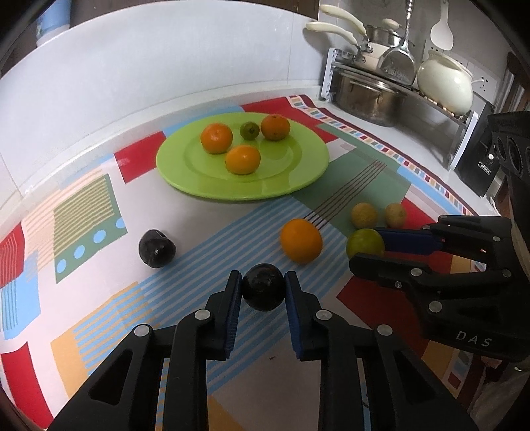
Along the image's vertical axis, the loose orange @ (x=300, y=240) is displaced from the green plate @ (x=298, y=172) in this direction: down.
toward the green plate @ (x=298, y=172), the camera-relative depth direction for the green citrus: farther
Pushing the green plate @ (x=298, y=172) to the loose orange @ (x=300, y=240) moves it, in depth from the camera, closer
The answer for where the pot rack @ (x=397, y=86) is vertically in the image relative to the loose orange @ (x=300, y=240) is up.
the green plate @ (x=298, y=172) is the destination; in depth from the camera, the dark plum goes farther
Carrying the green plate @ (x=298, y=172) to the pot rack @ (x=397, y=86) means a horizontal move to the right in the frame.
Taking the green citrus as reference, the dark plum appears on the left side in the photo.
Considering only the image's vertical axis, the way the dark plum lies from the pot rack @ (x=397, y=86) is down.
